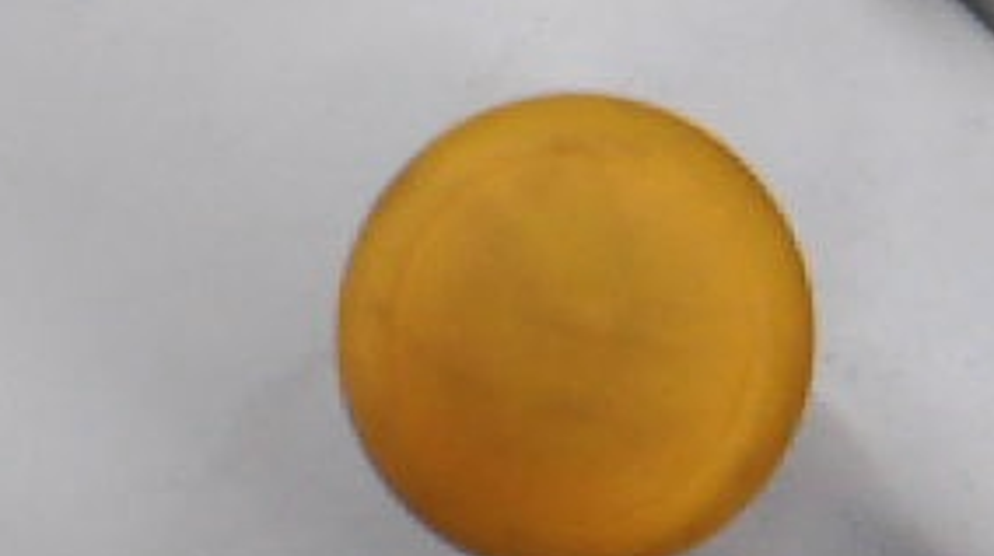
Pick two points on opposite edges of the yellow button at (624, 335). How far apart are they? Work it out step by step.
Real size ≈ 3.7 cm
Opposite edges: (341, 335), (810, 335)
Apparent size = 810 - 341 = 469 px
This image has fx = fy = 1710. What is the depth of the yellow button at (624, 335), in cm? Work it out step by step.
Distance = focal length * real size / apparent size = 1710 * 3.7 / 469 = 13.5 cm
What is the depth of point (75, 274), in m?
0.209
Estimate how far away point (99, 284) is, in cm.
20.9
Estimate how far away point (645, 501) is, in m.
0.134
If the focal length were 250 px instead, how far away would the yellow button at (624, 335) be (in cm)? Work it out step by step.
Distance = focal length * real size / apparent size = 250 * 3.7 / 469 = 2.0 cm
